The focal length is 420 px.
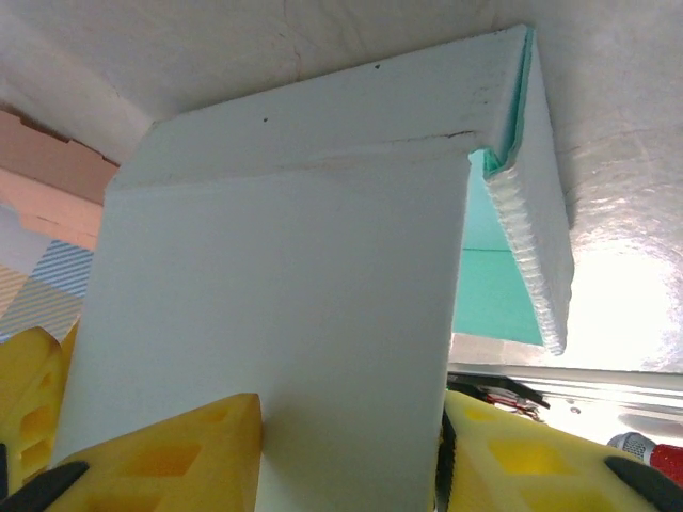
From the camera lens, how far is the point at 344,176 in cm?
9.6

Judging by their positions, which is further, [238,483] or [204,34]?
[204,34]

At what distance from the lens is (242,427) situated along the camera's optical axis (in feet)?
0.25

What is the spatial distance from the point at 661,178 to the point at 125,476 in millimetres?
145

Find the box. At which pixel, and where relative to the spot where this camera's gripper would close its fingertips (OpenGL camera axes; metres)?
(287, 277), offset (-0.013, 0.030, -0.007)

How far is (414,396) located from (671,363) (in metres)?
0.23

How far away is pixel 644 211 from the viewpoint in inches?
5.15

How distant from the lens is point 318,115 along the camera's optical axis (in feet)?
0.37

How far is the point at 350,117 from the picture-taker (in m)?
0.10

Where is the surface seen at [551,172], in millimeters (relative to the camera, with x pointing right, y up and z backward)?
(60, 24, -116)

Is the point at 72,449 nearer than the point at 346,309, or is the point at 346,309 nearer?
the point at 346,309

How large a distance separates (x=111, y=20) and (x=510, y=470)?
0.17 meters

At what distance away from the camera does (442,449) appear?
0.256 ft

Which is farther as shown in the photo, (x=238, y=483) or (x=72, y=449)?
(x=72, y=449)

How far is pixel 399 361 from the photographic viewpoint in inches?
3.17

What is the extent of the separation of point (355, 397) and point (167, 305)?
0.07 meters

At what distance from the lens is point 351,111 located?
10.6 cm

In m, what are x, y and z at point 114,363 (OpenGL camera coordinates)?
(-0.072, -0.034, -0.134)
